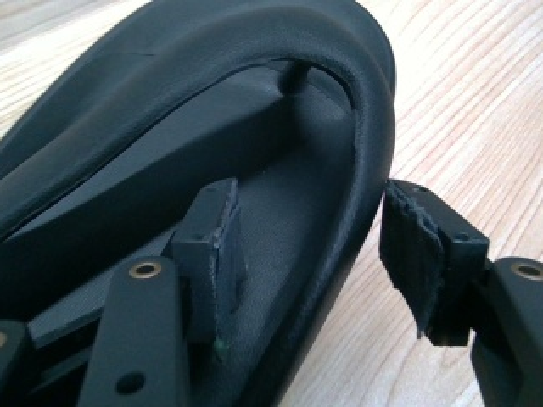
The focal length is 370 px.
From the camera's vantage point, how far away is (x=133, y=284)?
0.219 ft

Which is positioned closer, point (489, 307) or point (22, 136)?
point (489, 307)

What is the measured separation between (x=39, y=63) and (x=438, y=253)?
0.16m

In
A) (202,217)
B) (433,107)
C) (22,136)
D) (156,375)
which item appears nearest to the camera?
(156,375)

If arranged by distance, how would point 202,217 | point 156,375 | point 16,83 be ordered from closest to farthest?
1. point 156,375
2. point 202,217
3. point 16,83

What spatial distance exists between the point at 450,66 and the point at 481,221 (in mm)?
83

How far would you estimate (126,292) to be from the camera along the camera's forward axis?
0.212 ft

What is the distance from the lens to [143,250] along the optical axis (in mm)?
115

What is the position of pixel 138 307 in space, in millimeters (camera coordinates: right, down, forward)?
(-22, 17, 61)

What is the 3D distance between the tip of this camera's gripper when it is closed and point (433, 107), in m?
0.10

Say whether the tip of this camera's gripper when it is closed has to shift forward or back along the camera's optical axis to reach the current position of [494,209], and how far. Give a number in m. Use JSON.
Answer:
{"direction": "forward", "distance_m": 0.049}

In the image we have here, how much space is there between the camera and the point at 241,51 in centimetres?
9.2

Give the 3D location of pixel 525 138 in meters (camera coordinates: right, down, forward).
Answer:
(0.125, -0.032, 0.178)

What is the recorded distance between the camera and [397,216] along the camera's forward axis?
0.09 metres

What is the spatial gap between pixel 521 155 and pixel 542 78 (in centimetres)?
5.5

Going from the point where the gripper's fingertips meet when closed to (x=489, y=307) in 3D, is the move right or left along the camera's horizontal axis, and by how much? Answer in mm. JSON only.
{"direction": "right", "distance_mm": 30}

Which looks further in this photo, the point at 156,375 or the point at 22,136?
the point at 22,136

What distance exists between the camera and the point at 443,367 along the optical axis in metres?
0.13

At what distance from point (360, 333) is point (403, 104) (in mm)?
106

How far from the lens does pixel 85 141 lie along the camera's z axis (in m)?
0.09

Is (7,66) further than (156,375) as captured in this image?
Yes

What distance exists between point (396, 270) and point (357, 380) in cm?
5.3

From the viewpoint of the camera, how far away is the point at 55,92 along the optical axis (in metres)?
0.13

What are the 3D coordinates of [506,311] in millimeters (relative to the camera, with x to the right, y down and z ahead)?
(40, 18, 62)

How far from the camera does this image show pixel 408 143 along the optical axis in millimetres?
165

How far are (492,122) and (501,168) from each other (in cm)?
2.5

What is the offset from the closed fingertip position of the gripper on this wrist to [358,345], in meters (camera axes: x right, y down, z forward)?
(0.020, 0.048, 0.019)
